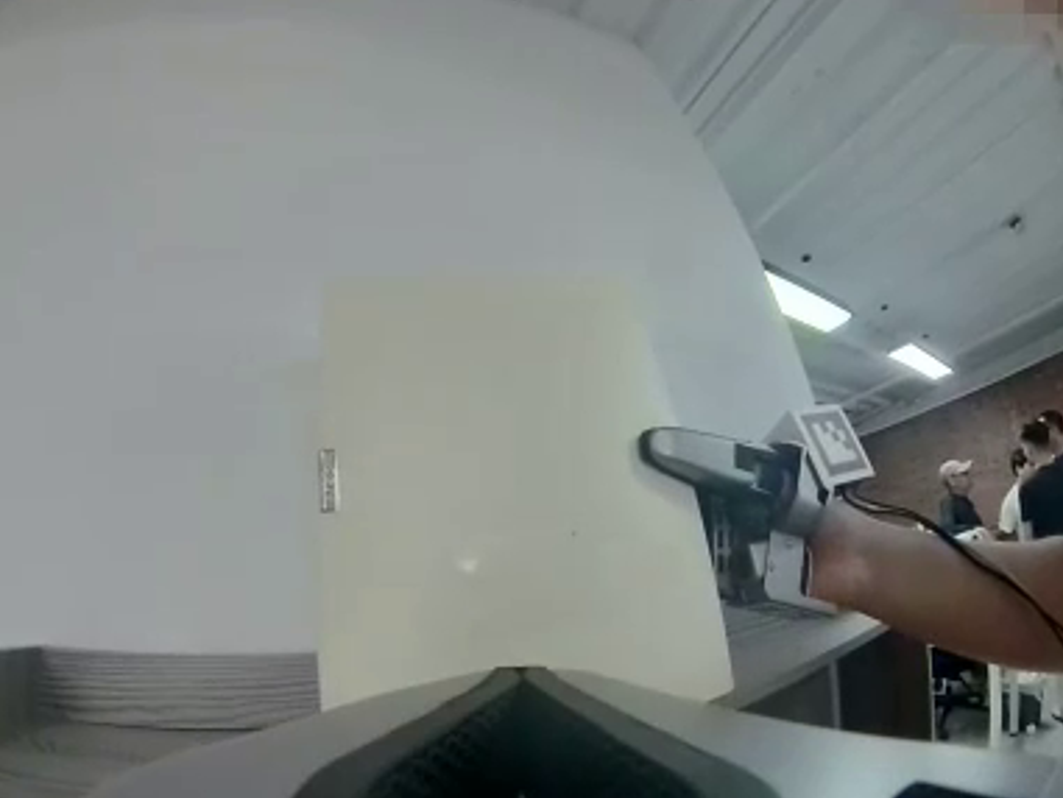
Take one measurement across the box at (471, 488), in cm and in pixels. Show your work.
True size ≈ 22.2 cm
Endpoints: (321, 492), (675, 484)
Apparent size = √((675 − 321)² + (492 − 484)²) = 354 px
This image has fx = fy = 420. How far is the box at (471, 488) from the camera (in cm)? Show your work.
Depth = focal length × true size ÷ apparent size = 420 × 22.2 ÷ 354 = 26.3 cm
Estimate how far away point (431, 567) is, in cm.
22.5
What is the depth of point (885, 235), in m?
1.83
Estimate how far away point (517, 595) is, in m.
0.23
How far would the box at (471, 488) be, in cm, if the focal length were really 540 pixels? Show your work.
Depth = focal length × true size ÷ apparent size = 540 × 22.2 ÷ 354 = 33.9 cm
